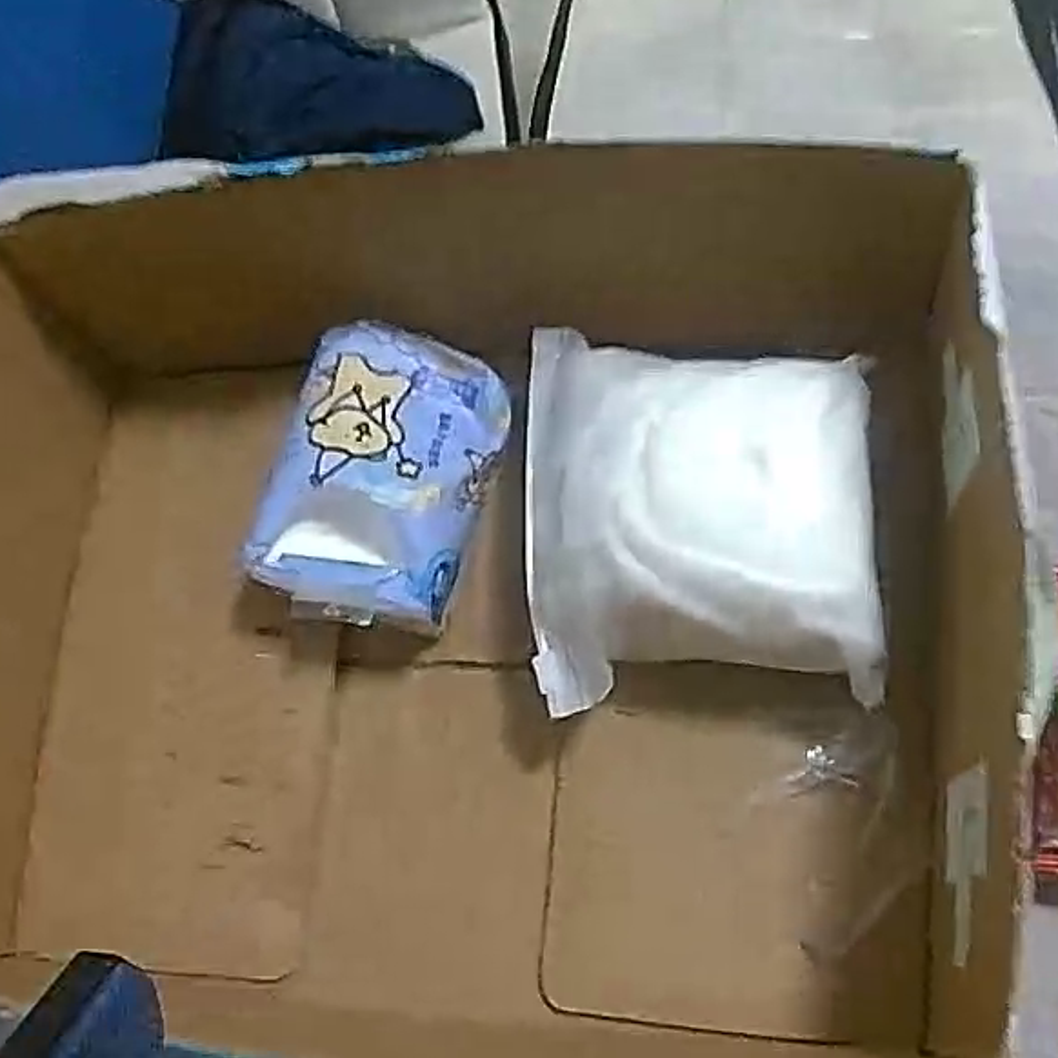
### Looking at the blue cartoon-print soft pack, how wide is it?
The real-world width of the blue cartoon-print soft pack is close to 69 millimetres.

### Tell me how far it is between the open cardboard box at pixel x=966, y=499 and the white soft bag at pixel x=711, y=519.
The open cardboard box and the white soft bag are 72 millimetres apart.

